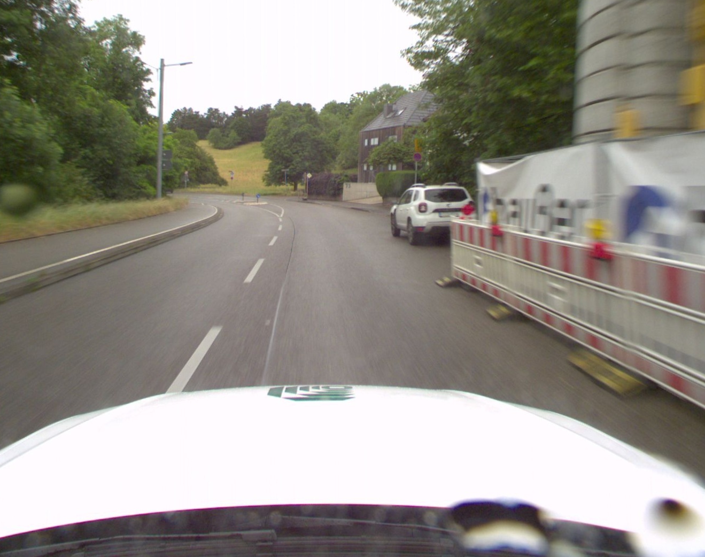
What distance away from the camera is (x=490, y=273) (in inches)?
281

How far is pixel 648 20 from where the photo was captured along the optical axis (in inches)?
178

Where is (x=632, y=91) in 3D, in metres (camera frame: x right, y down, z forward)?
(2.50, -1.68, 4.73)

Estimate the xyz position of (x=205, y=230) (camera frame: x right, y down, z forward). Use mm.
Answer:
(-5851, -1881, 19968)

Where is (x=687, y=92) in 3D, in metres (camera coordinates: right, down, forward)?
(2.78, -1.56, 4.44)

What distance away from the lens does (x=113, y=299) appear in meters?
7.26

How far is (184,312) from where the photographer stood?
6.64 metres

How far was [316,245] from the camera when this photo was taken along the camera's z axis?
47.2 feet

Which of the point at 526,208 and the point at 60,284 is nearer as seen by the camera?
the point at 526,208

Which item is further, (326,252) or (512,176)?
(326,252)

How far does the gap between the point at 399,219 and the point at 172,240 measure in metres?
7.17

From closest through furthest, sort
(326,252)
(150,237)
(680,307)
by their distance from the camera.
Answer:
(680,307) < (326,252) < (150,237)

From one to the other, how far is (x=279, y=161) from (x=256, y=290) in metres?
70.2

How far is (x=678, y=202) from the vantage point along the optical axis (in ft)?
12.5

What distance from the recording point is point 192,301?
23.9 feet

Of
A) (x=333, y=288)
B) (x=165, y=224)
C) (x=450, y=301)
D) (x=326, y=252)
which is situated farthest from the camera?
(x=165, y=224)

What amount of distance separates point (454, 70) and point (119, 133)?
17611 millimetres

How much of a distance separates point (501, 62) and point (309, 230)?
953 centimetres

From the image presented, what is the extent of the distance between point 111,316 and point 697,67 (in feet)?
21.2

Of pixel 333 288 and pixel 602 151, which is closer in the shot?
pixel 602 151

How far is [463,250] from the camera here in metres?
8.12

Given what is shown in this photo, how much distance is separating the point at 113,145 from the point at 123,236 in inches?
509

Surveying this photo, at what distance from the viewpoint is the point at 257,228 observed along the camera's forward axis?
2080 cm
